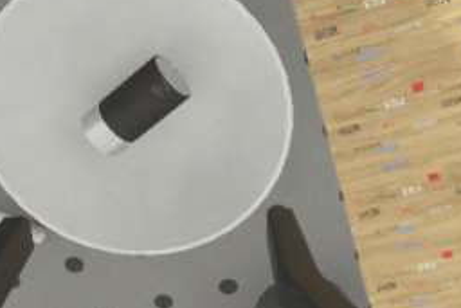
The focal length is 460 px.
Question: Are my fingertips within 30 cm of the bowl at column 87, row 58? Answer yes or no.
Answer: yes

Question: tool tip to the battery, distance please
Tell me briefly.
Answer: About 14.9 cm straight-line.

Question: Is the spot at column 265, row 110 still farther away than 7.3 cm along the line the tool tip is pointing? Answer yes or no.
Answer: yes

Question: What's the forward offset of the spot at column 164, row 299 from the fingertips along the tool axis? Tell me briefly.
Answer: About 18.0 cm.

